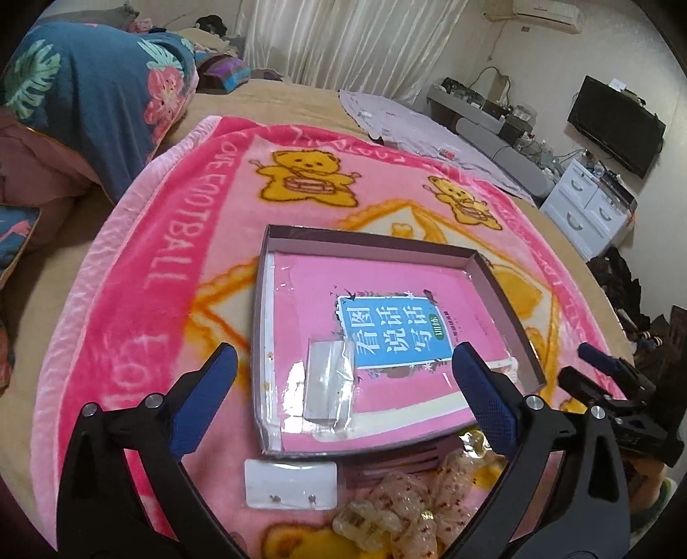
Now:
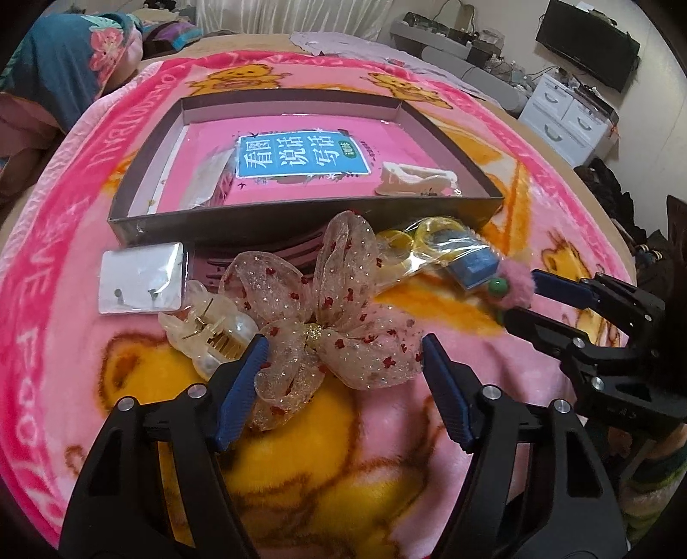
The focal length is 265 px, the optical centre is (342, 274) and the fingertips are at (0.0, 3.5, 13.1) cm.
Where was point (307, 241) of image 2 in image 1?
[424, 452]
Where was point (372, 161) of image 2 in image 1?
[456, 343]
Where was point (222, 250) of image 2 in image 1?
[361, 459]
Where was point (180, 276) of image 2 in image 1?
[336, 488]
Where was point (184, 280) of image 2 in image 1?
[337, 488]
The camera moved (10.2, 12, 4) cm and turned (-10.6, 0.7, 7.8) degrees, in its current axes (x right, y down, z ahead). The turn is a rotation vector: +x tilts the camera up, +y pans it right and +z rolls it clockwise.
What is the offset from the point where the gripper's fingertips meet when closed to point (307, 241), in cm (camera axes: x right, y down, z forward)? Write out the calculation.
Same point in image 1: (424, 452)
Lens distortion: too large to triangulate
Depth ≈ 15.3 cm
Right of the camera = (x − centre x) × depth ÷ focal length = (307 − 342) × 15.3 ÷ 265 = -2.0 cm
Down from the camera = (y − centre y) × depth ÷ focal length = (241 − 274) × 15.3 ÷ 265 = -1.9 cm
From the fingertips = (right, down, depth) − fingertips = (-2.0, -1.9, 15.3) − (0.0, 3.5, 13.1) = (-2.0, -5.4, 2.2) cm
Is that point where the fingertips would close? no
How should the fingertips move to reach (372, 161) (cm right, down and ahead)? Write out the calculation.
Same point in image 1: (456, 343)
Lens distortion: too large to triangulate
Depth ≈ 24.7 cm
Right of the camera ≈ 3.0 cm
Down from the camera ≈ -11.3 cm
From the fingertips = (right, down, depth) − fingertips = (3.0, -11.3, 24.7) − (0.0, 3.5, 13.1) = (3.0, -14.8, 11.6) cm
Is that point where the fingertips would close? no
